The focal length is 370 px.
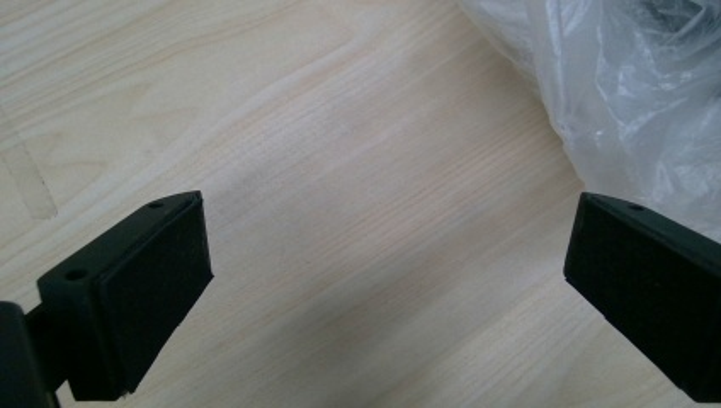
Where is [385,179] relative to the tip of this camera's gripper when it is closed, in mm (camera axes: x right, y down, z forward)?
(0, -12, 33)

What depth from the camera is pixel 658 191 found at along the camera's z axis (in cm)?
13.4

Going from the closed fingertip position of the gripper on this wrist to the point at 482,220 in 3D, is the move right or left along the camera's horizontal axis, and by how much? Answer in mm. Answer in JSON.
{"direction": "right", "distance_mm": 37}

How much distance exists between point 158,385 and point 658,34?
23.8 centimetres

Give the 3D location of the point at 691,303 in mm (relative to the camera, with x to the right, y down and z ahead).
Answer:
(57, 17, 63)

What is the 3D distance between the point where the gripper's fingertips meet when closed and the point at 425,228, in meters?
0.033

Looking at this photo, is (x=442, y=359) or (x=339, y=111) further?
(x=339, y=111)

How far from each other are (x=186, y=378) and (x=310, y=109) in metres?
0.109

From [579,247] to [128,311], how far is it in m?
0.095

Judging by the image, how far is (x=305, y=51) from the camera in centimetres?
15.7

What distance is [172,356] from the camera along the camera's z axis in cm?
12.9

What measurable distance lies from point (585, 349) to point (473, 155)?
82mm

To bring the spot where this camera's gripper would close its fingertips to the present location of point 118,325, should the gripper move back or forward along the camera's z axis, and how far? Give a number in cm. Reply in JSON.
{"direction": "back", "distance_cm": 5.1}

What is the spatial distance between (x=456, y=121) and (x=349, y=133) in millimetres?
44

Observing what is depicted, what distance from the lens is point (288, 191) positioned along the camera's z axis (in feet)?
0.469

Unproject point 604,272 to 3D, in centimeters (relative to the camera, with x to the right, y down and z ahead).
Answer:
(5.3, 1.5, 8.0)

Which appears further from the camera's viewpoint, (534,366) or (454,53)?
(454,53)

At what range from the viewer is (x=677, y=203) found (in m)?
0.134

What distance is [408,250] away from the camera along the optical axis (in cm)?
13.9

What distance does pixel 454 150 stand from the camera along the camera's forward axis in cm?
14.8

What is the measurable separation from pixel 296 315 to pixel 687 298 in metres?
0.108

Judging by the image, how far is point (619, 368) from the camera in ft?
0.428

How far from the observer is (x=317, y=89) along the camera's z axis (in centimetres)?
15.3

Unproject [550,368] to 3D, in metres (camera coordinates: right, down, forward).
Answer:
(0.067, 0.058, 0.130)
